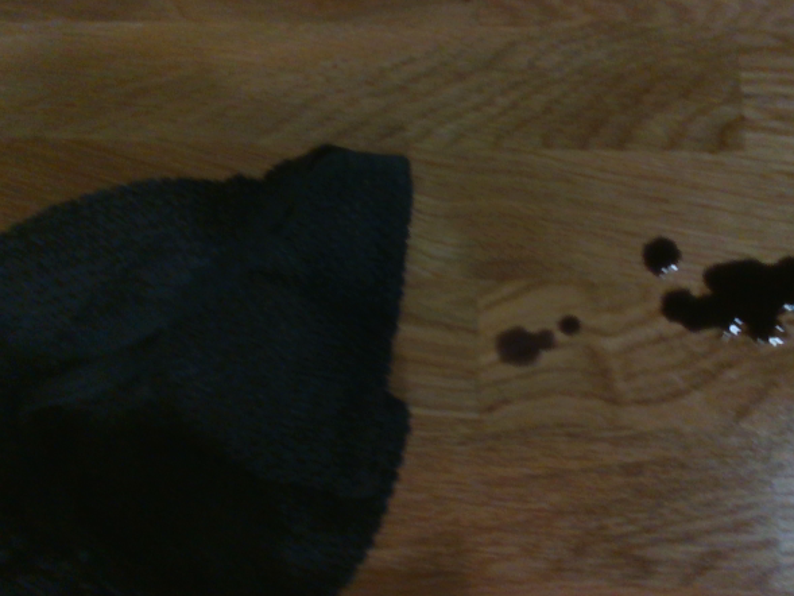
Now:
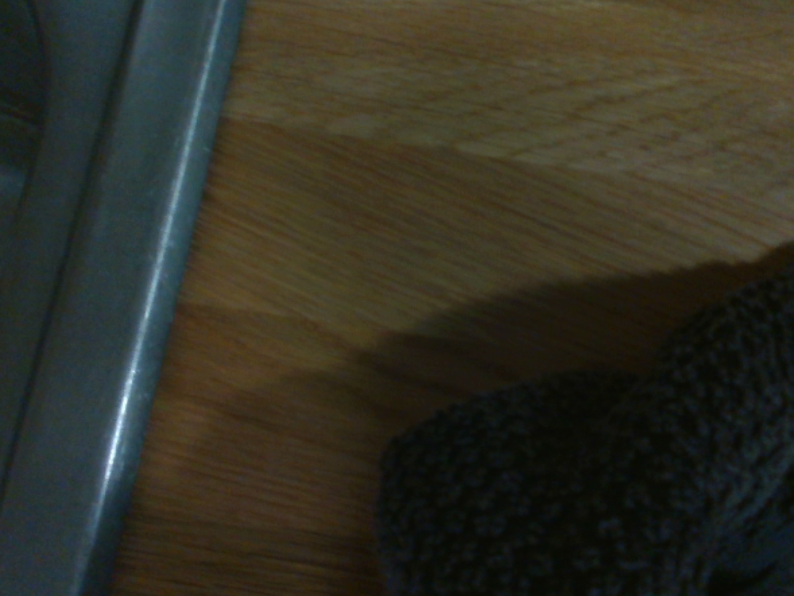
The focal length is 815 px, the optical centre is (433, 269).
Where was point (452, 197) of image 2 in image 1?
[39, 169]
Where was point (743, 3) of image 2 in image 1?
[240, 10]
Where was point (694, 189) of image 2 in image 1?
[203, 143]
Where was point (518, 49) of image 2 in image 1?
[85, 63]
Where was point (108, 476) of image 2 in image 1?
out of view
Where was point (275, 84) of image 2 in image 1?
out of view
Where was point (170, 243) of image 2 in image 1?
out of view
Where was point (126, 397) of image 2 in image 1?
out of view
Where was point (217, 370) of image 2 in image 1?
out of view
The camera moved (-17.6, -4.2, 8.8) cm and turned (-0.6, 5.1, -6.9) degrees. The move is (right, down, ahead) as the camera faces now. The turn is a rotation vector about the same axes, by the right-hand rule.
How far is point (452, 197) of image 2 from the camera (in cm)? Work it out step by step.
Same point in image 1: (39, 169)
Lens distortion: small
Without the rotation = (39, 169) rotated by (0.6, -5.1, 6.9) degrees = (-39, 102)
Shift in x = -39 - 452 = -491 px
Pixels from centre = -39 - 433 = -472 px
Depth = (focal length × move right - pixels from centre × move ahead) / shift = (815 × (-17.6) - (-472) × 8.8) / (-491) = (-14344 - (-4153.6)) / (-491) = -10190.4 / (-491) = 20.8 cm
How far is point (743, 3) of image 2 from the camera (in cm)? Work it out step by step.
Same point in image 1: (240, 10)
Lens distortion: small
Without the rotation = (240, 10) rotated by (0.6, -5.1, 6.9) degrees = (195, -32)
Shift in x = 195 - 743 = -548 px
Pixels from centre = 195 - 433 = -238 px
Depth = (focal length × move right - pixels from centre × move ahead) / shift = (815 × (-17.6) - (-238) × 8.8) / (-548) = (-14344 - (-2094.4)) / (-548) = -12249.6 / (-548) = 22.4 cm
